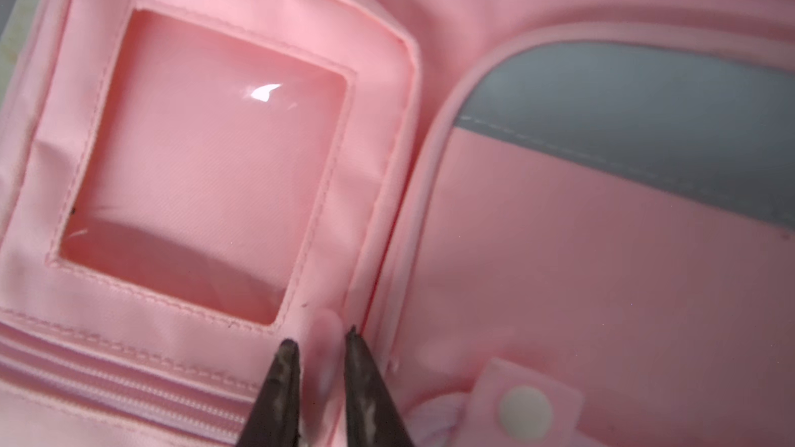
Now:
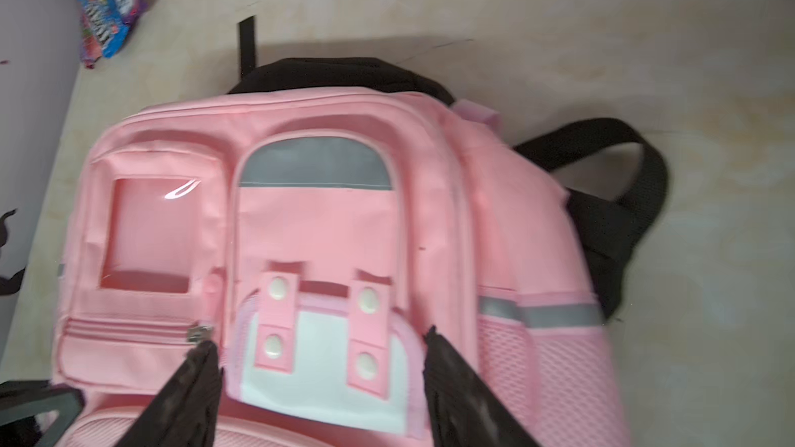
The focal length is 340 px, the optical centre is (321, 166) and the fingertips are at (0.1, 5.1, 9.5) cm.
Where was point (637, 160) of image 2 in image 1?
out of view
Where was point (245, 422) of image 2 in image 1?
out of view
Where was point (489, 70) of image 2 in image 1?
out of view
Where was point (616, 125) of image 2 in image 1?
out of view
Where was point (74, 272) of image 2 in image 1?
[2, 203]
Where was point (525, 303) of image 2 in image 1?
out of view
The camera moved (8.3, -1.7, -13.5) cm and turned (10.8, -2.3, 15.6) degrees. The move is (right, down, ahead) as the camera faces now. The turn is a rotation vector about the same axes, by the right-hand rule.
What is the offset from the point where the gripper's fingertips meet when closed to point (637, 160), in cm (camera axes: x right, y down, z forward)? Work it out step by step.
In image 1: out of view, so can't triangulate
Depth ~ 21.8 cm
Right of the camera ~ 20.4 cm
Down from the camera ~ -0.3 cm
Offset = (right, down, depth) - fingertips = (20.4, -0.3, 21.8) - (0.1, 5.1, 9.5) = (20.3, -5.4, 12.3) cm
Between the fingers? no
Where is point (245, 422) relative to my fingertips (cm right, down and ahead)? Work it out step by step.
In image 1: out of view, so can't triangulate
Depth ~ 21.3 cm
Right of the camera ~ -4.8 cm
Down from the camera ~ 15.0 cm
Offset = (right, down, depth) - fingertips = (-4.8, 15.0, 21.3) - (0.1, 5.1, 9.5) = (-4.9, 9.9, 11.8) cm
Between the fingers? no
